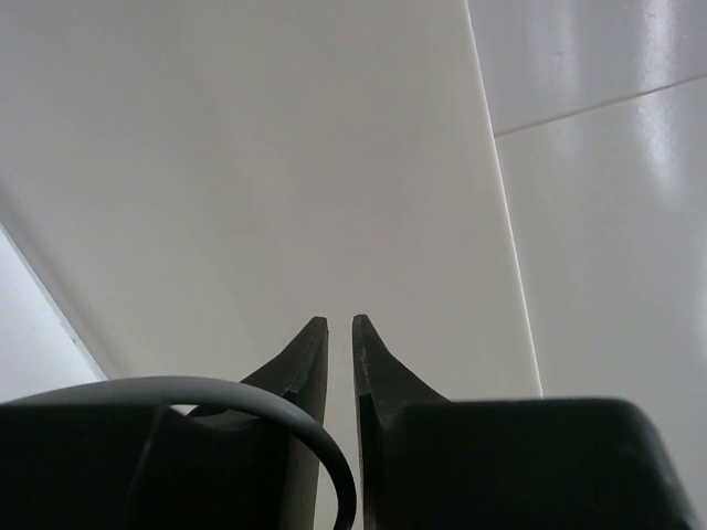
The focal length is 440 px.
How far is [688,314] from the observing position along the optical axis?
47.2 cm

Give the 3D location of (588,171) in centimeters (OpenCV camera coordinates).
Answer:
(22.6, -9.4, 42.0)

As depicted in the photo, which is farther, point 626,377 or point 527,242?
point 626,377

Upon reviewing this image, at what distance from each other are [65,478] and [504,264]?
1.559 ft

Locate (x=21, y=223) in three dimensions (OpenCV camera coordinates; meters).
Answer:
(-0.395, -0.053, 0.510)

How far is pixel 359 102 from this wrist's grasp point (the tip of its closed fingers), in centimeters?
31.3

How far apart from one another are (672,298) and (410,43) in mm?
383

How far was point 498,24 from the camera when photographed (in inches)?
14.77

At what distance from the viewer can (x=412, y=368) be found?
0.544 meters

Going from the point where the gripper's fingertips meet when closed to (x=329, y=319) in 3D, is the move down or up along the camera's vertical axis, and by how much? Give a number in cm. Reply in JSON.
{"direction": "down", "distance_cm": 4.2}

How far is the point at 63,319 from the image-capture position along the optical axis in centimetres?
54.6

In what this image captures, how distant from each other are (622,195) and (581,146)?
0.068m

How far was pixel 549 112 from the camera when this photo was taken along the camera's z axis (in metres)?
0.401

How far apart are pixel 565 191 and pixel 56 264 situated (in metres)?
0.592

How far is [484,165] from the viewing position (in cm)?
42.4

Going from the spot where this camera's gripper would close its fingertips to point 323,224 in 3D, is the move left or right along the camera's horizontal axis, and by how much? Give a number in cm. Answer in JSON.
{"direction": "left", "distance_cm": 3.0}

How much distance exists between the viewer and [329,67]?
398 mm

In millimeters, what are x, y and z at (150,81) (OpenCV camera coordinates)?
(-199, -182, 420)

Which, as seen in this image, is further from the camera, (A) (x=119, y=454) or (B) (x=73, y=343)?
(B) (x=73, y=343)

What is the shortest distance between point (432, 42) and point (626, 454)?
411 mm

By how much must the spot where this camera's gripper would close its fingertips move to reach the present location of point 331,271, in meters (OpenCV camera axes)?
(-0.022, -0.016, 0.345)

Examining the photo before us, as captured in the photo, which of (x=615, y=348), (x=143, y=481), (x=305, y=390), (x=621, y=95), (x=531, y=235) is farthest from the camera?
(x=615, y=348)

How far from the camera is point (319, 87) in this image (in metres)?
0.407

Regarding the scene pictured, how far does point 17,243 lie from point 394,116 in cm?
46.4

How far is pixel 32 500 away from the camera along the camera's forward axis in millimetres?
30

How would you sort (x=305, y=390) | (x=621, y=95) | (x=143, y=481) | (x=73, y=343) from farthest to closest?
(x=73, y=343) → (x=621, y=95) → (x=305, y=390) → (x=143, y=481)

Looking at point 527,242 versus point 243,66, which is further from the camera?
point 527,242
